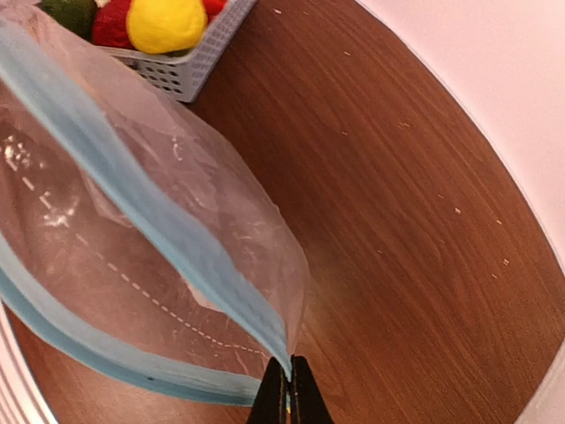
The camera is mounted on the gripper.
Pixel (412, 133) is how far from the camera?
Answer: 380mm
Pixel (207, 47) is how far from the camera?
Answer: 289mm
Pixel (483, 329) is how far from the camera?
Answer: 307mm
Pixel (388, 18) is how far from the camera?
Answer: 465mm
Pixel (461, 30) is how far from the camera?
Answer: 367mm
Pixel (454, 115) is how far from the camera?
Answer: 413mm
